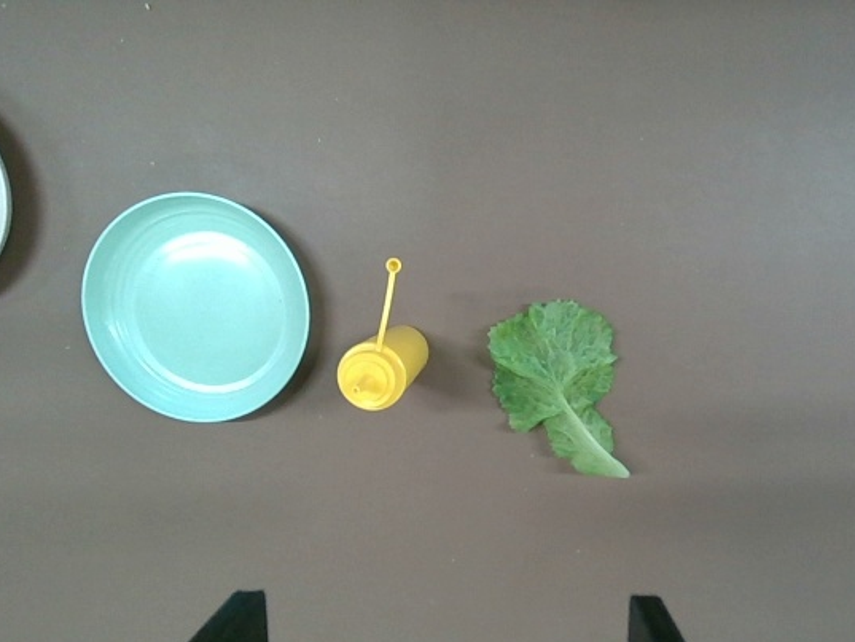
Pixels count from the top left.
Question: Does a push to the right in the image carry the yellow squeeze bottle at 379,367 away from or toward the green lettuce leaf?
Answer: toward

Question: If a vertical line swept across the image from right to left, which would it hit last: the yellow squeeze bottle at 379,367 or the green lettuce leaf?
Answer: the yellow squeeze bottle

